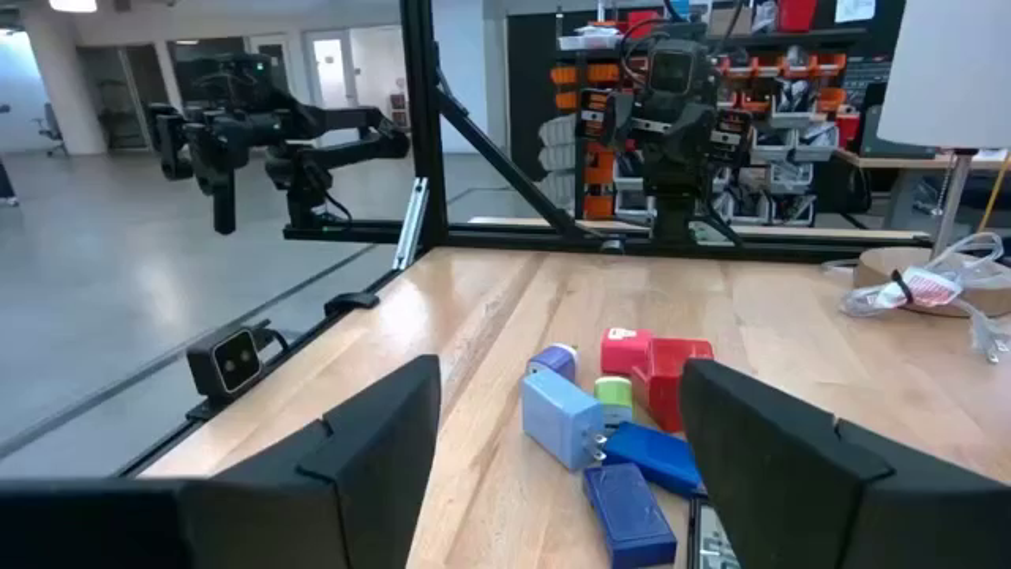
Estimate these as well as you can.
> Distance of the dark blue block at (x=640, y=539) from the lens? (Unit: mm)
Around 265 millimeters
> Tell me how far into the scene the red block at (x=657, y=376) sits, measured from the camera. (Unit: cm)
Around 36.6 centimeters
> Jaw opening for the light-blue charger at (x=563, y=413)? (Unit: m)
Around 0.048 meters
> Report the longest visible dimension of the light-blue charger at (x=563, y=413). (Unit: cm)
Around 6.8 centimeters
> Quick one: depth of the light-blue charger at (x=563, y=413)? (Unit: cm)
Around 32.4 centimeters
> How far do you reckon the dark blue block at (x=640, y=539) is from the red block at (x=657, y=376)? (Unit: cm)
Around 12.7 centimeters
